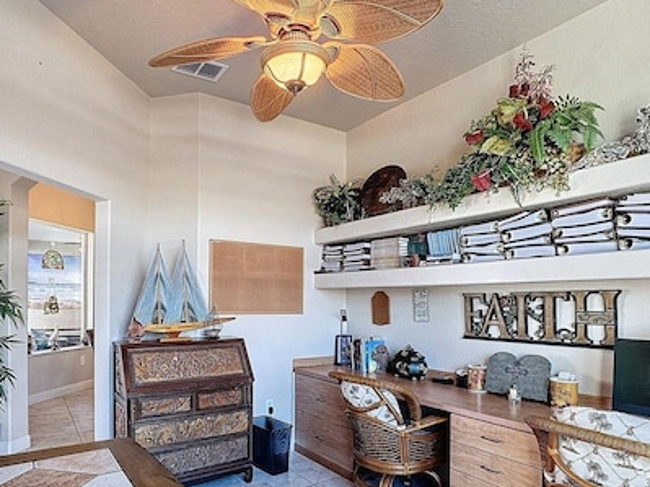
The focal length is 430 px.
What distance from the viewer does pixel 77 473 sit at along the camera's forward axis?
1.13 m

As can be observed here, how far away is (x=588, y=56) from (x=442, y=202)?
1.12m

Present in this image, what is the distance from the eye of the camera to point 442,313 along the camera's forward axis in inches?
134

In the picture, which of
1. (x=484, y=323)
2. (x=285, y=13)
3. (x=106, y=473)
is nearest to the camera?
(x=106, y=473)

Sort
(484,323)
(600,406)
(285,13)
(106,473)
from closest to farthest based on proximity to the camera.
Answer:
(106,473) → (285,13) → (600,406) → (484,323)

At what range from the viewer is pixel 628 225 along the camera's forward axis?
2.21m

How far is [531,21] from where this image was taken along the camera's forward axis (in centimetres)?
291

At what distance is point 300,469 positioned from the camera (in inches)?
130

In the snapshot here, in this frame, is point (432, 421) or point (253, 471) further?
point (253, 471)

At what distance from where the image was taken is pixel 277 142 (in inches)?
161

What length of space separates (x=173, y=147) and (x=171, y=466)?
255 centimetres

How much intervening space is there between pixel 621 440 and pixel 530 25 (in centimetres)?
247

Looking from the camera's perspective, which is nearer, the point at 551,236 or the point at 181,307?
the point at 551,236

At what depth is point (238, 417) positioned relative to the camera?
9.96 ft

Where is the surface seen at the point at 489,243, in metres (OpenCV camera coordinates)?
(0.99, 0.03, 2.76)

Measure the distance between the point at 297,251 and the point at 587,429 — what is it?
284 cm

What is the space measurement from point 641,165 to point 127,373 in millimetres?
3064

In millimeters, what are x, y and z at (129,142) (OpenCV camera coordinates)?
(-1573, -780, 3416)

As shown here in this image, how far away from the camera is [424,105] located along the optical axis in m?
3.75

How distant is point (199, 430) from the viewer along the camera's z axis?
2833mm

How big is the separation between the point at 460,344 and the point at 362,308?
1.10m

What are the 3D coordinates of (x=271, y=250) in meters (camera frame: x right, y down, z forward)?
(-0.51, 0.09, 3.91)

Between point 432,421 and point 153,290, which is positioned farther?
point 153,290
